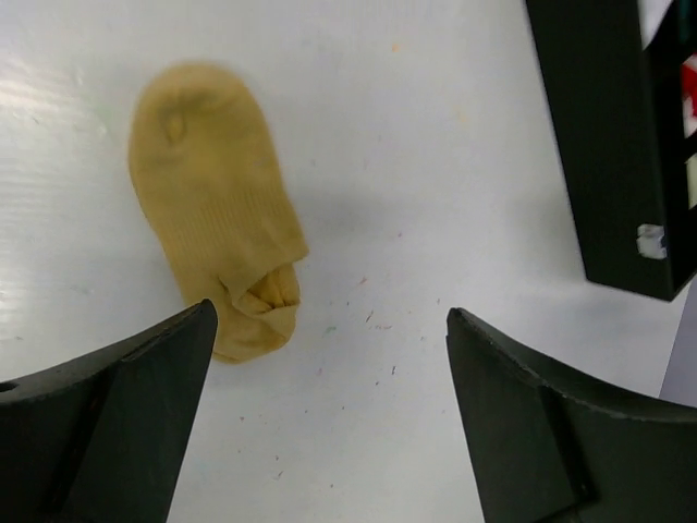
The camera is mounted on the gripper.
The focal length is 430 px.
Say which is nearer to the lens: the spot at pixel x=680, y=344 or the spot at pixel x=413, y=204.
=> spot at pixel x=413, y=204
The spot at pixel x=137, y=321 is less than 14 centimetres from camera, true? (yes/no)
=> No.
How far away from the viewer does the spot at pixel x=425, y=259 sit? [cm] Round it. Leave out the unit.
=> 31
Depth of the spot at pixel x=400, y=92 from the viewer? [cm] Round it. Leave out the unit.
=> 27
